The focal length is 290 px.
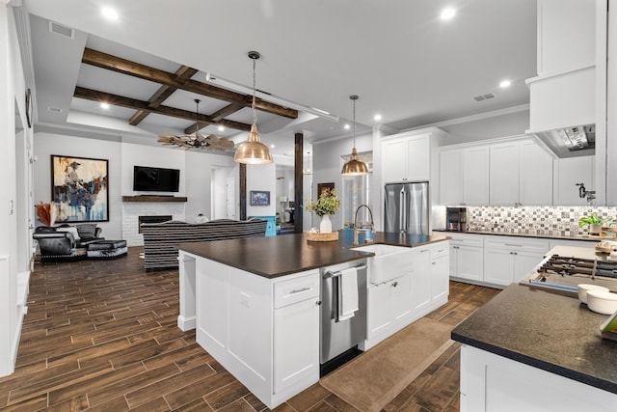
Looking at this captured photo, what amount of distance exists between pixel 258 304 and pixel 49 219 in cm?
725

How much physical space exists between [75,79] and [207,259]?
3893mm

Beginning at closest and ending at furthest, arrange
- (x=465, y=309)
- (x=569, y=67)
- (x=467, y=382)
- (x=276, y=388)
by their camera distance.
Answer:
(x=467, y=382) → (x=569, y=67) → (x=276, y=388) → (x=465, y=309)

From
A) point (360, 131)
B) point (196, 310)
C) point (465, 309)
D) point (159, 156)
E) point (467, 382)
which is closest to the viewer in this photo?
point (467, 382)

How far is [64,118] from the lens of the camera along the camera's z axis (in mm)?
6504

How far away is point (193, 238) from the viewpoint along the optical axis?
5570 millimetres

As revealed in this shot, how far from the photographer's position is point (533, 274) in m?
1.84

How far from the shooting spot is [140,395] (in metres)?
2.02

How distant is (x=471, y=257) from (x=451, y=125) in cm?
254

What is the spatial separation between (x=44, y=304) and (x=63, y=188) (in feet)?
16.3

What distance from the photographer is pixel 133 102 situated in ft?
20.3

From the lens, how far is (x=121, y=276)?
5.08m

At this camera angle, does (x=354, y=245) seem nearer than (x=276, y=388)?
No

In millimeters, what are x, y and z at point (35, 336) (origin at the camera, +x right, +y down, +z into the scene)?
(-2650, 1262, 2854)

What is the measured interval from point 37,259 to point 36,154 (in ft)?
8.57

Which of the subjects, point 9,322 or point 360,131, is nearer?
point 9,322

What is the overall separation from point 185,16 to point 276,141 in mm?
6623

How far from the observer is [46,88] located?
15.1 feet

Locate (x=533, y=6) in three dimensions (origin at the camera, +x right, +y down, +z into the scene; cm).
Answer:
(178, -158, 233)

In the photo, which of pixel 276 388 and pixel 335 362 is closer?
pixel 276 388

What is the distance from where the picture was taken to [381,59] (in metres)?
3.24

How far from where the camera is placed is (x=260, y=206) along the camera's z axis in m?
10.9

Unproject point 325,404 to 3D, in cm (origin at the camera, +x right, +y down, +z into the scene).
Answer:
(11, 131, 194)
